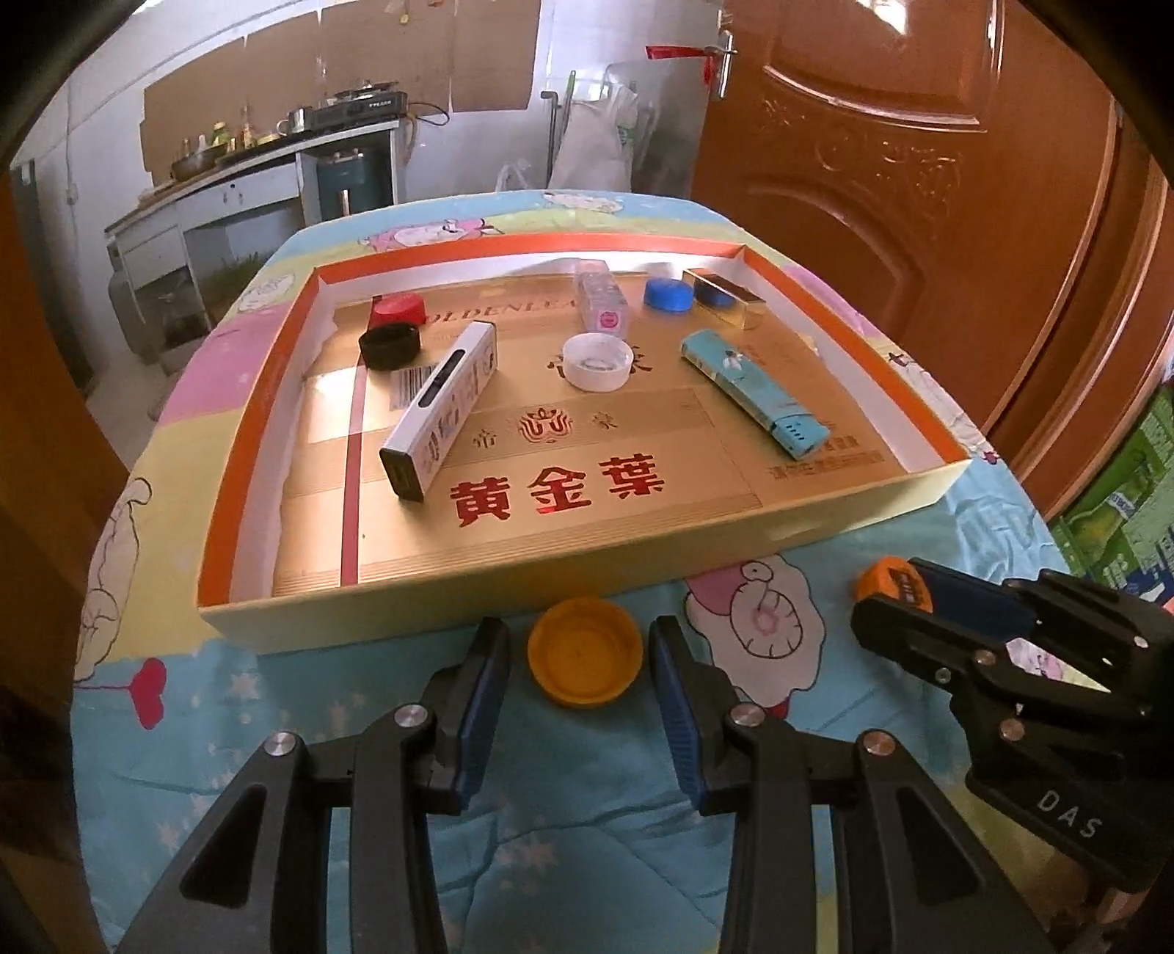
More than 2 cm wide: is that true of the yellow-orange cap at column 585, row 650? Yes.
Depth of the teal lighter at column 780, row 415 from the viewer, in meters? ~0.179 m.
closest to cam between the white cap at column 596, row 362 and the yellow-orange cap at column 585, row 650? The yellow-orange cap.
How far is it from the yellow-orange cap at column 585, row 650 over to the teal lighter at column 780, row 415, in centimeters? ~13.1 cm.
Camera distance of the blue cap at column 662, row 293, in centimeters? ~24.2 cm.
